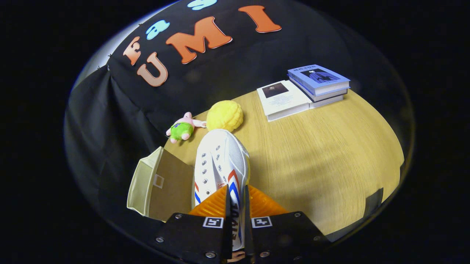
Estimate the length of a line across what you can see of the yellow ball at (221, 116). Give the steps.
Real span ~ 13.9 cm
Opposite edges: (206, 116), (243, 116)
Span in the image = 243 - 206 = 37 px
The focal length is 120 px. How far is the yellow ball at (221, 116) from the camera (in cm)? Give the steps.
Distance from the camera = focal length * real span / span in the image = 120 * 13.9 / 37 = 45.1 cm
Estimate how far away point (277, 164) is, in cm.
30.0
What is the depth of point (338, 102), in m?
0.31
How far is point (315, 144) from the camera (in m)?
0.28
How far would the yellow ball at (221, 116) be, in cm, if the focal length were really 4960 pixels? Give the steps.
Distance from the camera = focal length * real span / span in the image = 4960 * 13.9 / 37 = 1863.4 cm
